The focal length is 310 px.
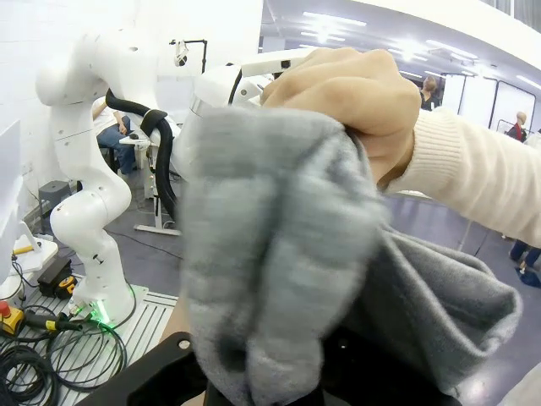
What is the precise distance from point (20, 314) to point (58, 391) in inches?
11.44

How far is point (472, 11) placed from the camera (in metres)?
2.822

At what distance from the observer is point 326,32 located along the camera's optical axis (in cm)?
523.5

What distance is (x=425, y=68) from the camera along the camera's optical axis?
5.456 metres

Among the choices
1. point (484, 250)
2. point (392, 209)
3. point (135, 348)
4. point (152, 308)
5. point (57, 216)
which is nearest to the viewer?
point (57, 216)

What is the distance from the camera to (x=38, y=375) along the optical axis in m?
0.540

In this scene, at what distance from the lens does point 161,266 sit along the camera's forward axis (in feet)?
7.250

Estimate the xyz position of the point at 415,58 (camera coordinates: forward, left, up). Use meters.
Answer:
(5.325, -3.009, 3.172)

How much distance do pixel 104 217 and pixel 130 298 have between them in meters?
0.294

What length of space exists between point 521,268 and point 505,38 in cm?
310.1

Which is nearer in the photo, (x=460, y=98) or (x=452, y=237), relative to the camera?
(x=452, y=237)

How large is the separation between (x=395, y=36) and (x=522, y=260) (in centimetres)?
428.0

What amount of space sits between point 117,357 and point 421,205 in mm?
4073

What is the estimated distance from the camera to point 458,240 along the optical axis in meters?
3.017

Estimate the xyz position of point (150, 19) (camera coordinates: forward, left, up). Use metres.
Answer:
(3.363, 1.617, 2.610)

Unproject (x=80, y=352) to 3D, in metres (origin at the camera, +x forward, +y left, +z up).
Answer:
(0.656, 0.512, -0.379)

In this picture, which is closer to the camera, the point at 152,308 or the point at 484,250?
the point at 152,308

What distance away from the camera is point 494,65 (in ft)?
12.984

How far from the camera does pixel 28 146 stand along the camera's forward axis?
2.271m

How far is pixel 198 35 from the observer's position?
352.0 cm

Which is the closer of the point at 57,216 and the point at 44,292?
the point at 57,216

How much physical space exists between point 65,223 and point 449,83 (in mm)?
6778

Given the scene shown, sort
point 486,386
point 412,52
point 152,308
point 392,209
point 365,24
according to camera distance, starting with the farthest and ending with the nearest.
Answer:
point 412,52 > point 365,24 > point 392,209 > point 486,386 > point 152,308
